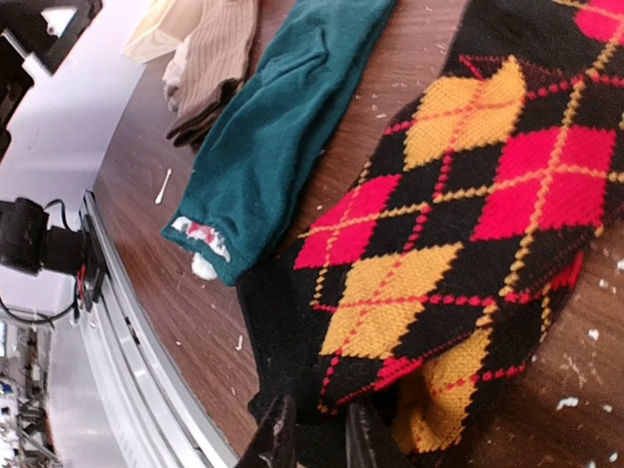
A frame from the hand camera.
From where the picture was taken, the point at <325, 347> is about 100 mm away.
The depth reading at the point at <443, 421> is 76 mm.
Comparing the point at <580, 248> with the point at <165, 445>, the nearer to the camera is the point at <580, 248>.
